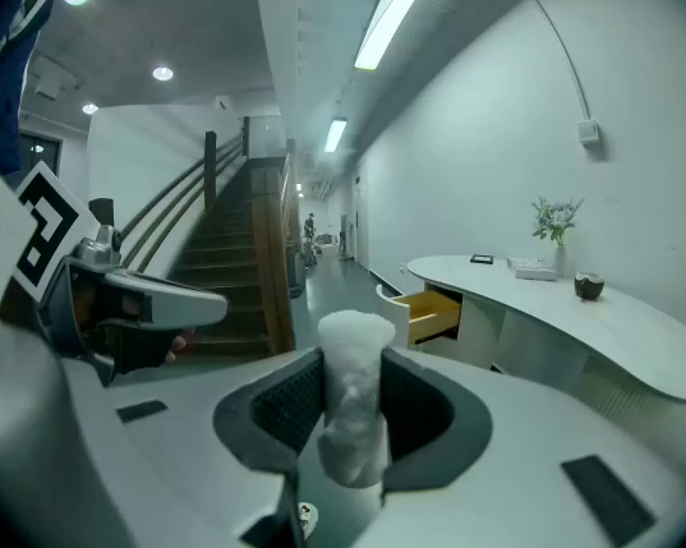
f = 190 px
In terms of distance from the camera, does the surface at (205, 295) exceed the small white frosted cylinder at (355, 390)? yes
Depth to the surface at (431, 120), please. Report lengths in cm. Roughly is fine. I'd estimate 120 cm.
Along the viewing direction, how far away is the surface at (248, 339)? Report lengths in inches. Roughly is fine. 54 in.
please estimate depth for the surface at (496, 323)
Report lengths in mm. The depth is 658 mm.
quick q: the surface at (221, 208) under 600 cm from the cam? yes
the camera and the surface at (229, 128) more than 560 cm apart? no
